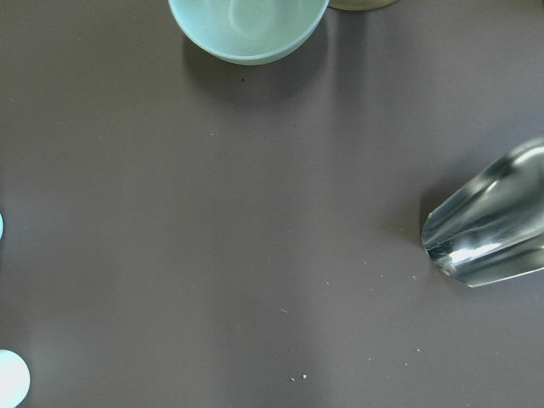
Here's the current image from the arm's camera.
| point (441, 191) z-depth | 344 mm |
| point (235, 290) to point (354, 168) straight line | 155 mm |
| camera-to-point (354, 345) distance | 348 mm |
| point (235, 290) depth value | 361 mm |
